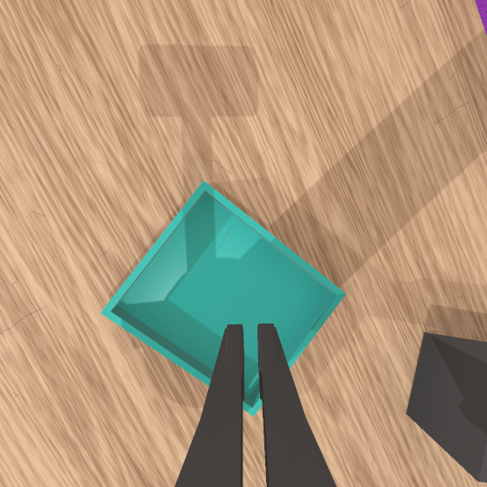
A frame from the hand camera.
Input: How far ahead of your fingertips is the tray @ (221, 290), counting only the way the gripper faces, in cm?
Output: 3.5 centimeters
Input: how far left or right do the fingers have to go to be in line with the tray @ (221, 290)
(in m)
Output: left: 0.015 meters
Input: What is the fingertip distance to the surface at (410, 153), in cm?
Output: 13.7 centimeters
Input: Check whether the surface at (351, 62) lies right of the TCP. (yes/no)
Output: yes
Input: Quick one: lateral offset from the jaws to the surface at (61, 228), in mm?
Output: left: 94 millimeters
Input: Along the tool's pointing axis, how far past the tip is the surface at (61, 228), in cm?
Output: 4.4 centimeters
